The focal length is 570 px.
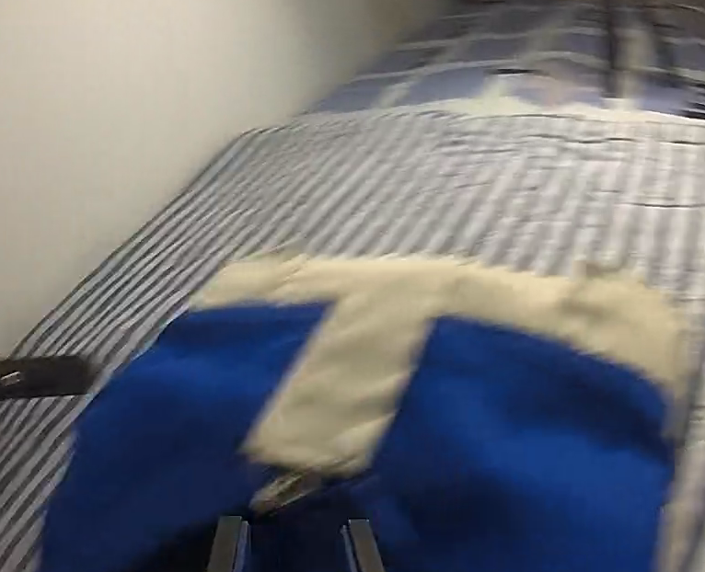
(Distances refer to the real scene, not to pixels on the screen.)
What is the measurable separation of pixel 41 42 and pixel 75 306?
298 mm

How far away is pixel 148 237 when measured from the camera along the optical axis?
2.028 ft

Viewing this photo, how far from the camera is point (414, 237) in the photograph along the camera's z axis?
46.0cm

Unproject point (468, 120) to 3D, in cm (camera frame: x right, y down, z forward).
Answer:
(13.1, -18.6, 60.7)

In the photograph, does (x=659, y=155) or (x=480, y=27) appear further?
(x=480, y=27)

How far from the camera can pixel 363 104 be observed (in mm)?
760

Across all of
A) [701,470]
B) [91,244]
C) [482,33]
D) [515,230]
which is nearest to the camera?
[701,470]

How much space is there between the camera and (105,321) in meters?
0.505

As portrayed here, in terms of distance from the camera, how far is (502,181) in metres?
0.491

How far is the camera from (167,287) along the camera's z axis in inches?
20.27

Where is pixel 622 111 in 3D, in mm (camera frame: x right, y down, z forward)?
(295, -198, 549)

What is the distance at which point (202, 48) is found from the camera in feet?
2.215

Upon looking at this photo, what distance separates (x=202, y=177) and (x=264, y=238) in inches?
8.47

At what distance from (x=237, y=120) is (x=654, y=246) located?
0.559m

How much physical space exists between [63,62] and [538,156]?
0.498 meters

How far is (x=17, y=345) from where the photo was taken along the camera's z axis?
53.1cm

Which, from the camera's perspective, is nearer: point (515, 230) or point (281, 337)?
point (281, 337)

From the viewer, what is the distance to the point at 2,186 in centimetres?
49.9

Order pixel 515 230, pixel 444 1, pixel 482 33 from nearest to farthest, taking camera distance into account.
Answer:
1. pixel 515 230
2. pixel 482 33
3. pixel 444 1

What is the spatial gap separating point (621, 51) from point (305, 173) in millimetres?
495

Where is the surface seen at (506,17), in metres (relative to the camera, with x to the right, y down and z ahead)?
(0.286, -0.488, 0.917)

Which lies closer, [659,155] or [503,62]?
[659,155]

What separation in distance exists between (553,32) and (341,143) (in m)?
0.448
